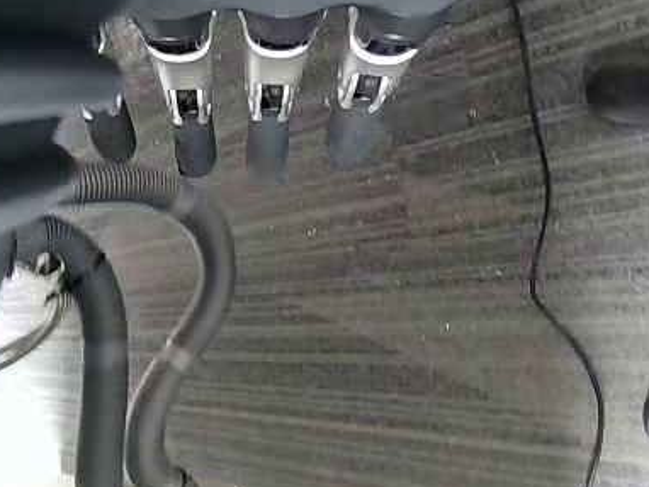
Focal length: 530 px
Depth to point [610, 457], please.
67.1 centimetres.
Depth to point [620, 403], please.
65.2 centimetres.
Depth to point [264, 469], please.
94.3 centimetres.
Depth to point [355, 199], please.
72.7 centimetres.
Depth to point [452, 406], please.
74.5 centimetres.
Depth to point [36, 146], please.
6.1 centimetres.
